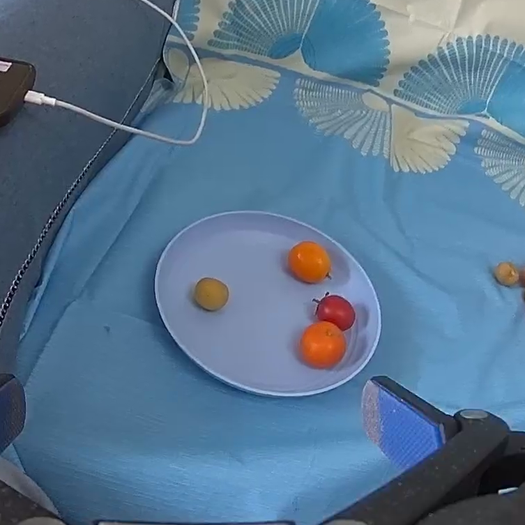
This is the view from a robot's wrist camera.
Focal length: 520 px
Prompt: Which direction, right or left, must x grow across the image so that the yellow-green fruit near (209, 293) gets a larger x than the red fruit near (333, 309)?
Response: left

Prompt: Packing a shelf left to right in the order shown in the photo, does the yellow-green fruit near (209, 293) go in before or after the red fruit near (333, 309)?
Response: before

